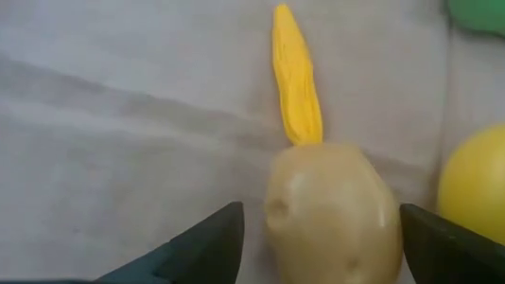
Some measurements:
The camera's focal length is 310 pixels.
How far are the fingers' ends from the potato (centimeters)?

2.1 cm

